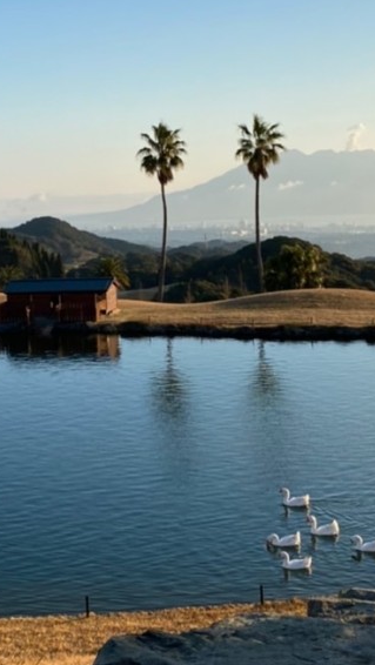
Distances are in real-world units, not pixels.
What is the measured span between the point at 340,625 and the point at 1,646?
29.0 feet

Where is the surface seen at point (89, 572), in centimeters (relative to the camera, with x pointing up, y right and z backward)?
(-718, -291, -3069)

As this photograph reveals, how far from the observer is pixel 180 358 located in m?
73.8

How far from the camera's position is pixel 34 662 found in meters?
21.9

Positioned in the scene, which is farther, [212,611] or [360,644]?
[212,611]

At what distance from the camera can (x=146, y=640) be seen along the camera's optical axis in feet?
56.5

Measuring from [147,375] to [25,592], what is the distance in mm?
37470

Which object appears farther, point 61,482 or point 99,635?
point 61,482

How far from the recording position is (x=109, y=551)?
3258cm

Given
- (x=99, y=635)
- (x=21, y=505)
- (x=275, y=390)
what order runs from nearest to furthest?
(x=99, y=635), (x=21, y=505), (x=275, y=390)

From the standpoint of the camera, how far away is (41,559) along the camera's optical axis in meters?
31.9

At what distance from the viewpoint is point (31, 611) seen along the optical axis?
28.1 meters

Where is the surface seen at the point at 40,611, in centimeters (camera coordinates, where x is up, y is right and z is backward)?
(-761, -401, -2807)

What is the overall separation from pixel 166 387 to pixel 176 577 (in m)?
32.1

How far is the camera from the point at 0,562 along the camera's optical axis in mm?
31789

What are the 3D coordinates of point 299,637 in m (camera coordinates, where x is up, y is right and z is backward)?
(-5.18, 1.88, -17.63)

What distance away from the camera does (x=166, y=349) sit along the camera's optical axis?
78834 millimetres

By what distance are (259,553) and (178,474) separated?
9968mm

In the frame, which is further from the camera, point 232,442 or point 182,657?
point 232,442

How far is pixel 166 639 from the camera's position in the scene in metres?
17.5

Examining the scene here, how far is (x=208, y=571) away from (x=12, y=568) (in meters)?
5.96

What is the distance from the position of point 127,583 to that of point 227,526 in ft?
20.2

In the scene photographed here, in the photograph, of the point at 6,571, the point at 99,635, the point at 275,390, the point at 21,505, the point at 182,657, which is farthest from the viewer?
the point at 275,390
